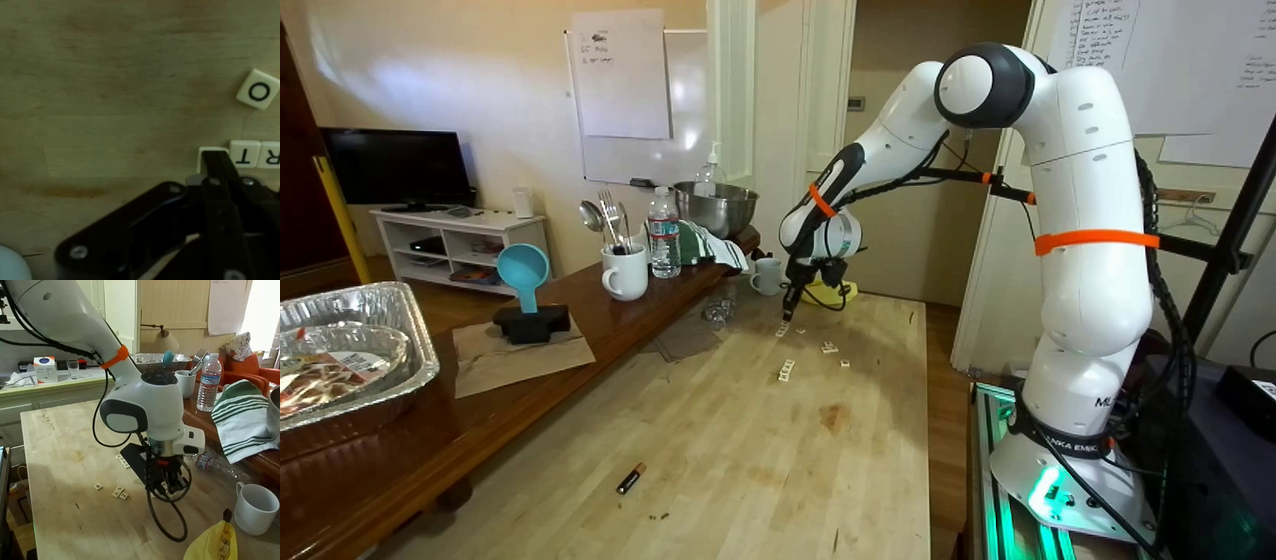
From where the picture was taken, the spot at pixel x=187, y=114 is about 6.5 inches away.
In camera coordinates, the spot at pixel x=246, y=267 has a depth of 2.7 inches.
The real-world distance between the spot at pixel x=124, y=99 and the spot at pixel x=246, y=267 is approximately 4.5 inches.
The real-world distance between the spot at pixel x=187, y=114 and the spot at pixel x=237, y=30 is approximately 2.0 inches.
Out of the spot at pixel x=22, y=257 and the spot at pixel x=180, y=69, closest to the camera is the spot at pixel x=180, y=69.
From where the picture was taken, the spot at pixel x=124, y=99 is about 6.4 inches away.
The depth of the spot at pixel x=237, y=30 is 5.5 inches.
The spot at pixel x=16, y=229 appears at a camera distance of 8.9 inches.
